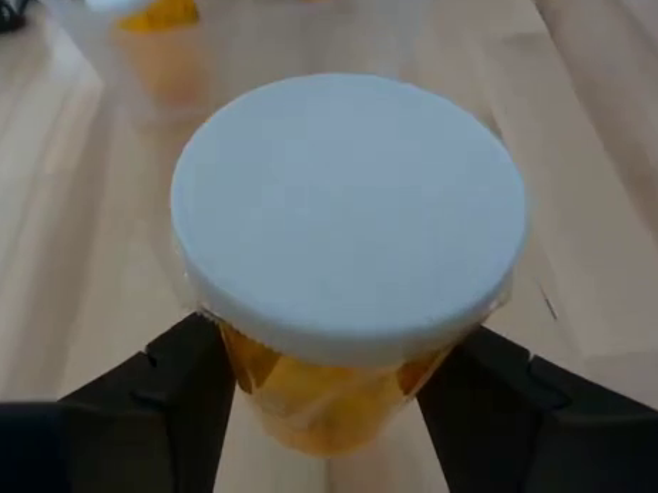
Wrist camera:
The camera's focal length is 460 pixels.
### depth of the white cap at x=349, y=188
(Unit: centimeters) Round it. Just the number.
6

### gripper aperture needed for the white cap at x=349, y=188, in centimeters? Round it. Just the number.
5

